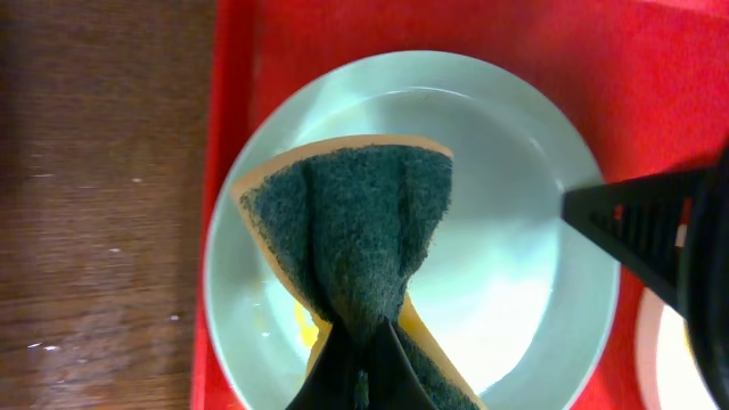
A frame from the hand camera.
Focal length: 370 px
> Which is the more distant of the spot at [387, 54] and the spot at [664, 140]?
The spot at [664, 140]
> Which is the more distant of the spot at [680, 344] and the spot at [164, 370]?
The spot at [680, 344]
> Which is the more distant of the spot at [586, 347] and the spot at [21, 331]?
The spot at [586, 347]
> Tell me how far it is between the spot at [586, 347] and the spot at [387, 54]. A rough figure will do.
180 mm
